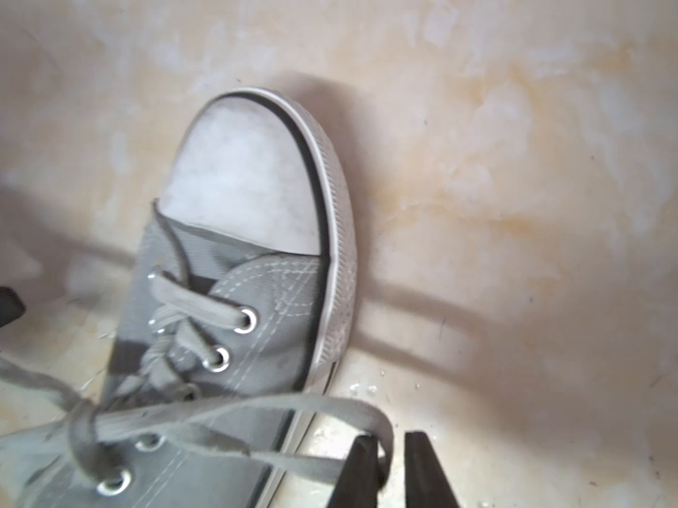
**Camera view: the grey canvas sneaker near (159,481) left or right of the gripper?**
Left.

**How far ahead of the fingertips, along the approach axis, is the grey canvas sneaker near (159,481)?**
0.3 in.

